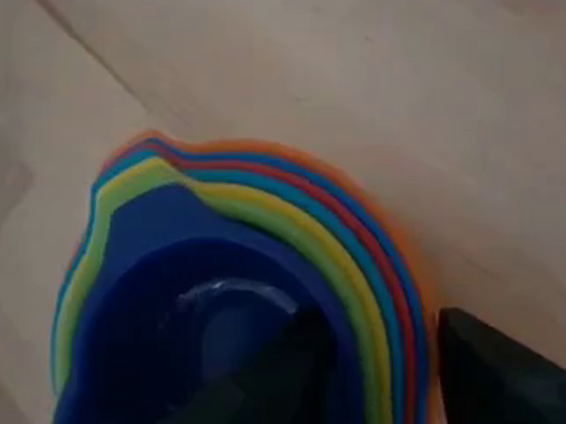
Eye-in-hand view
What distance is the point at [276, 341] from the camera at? 87 mm.
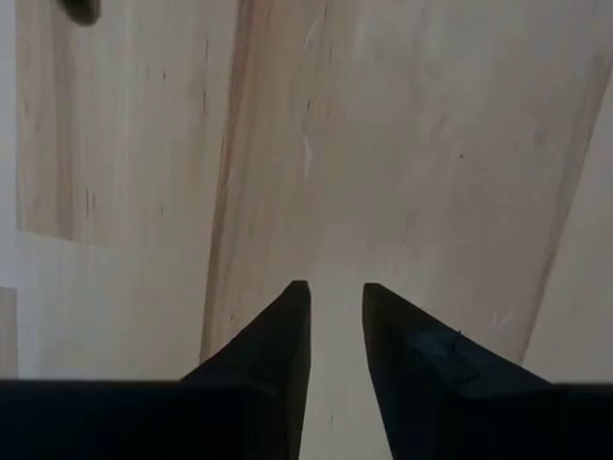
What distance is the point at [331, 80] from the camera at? 160 mm.
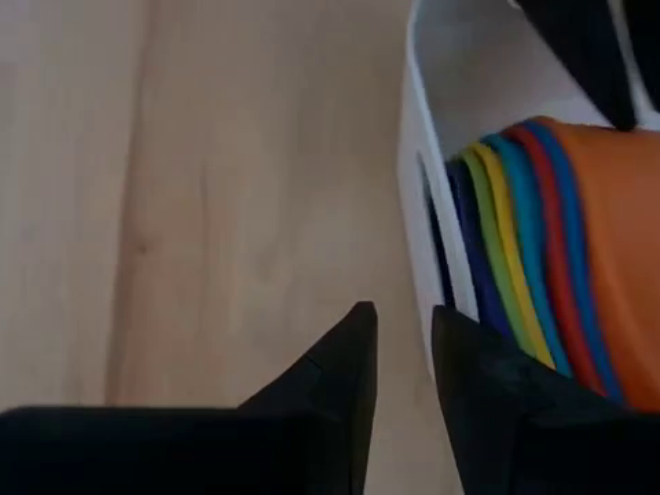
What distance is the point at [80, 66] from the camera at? 193 mm.
